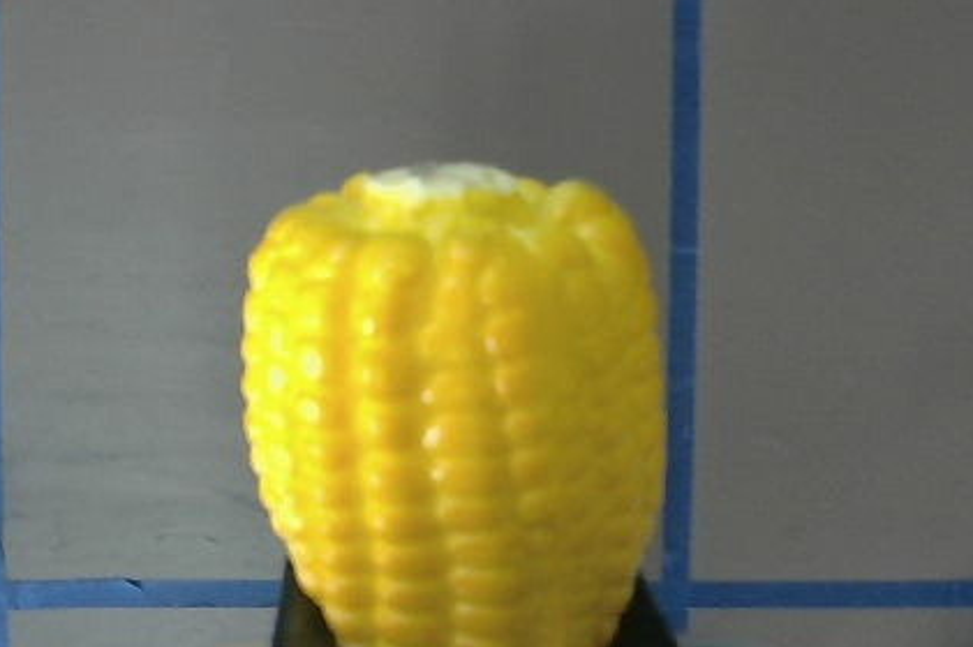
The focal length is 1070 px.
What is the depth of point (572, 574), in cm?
12.2
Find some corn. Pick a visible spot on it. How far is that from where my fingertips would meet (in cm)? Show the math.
Where the fingertips would meet: pixel (451, 590), depth ≈ 16.0 cm
Corn: pixel (458, 421), depth ≈ 11.5 cm
Ahead = object depth − fingertip depth = 11.5 − 16.0 = -4.5 cm
Right of the fingertips ≈ -0.3 cm
Down from the fingertips ≈ -3.5 cm
Straight-line distance = √(ahead² + right² + down²) = √((-4.5)² + (-0.3)² + (-3.5)²) = 5.7 cm
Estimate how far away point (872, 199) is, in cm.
36.7
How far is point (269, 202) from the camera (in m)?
0.369
